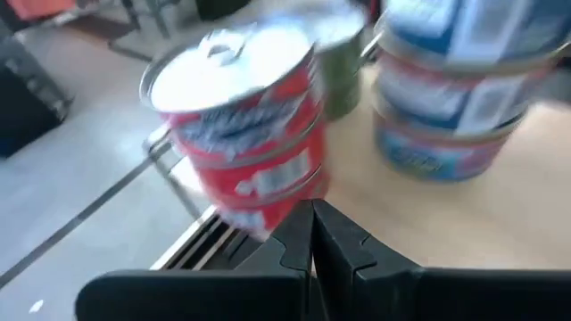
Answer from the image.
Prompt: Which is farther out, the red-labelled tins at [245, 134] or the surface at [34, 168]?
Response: The surface at [34, 168].

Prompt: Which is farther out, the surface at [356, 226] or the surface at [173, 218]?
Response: The surface at [173, 218].

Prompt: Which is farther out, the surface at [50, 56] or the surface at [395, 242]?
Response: The surface at [50, 56].

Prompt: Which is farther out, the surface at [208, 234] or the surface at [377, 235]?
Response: The surface at [208, 234].

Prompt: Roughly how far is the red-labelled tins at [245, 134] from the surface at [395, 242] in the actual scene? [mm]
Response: Approximately 107 mm.

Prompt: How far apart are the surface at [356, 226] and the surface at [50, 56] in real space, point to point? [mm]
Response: Approximately 3999 mm.

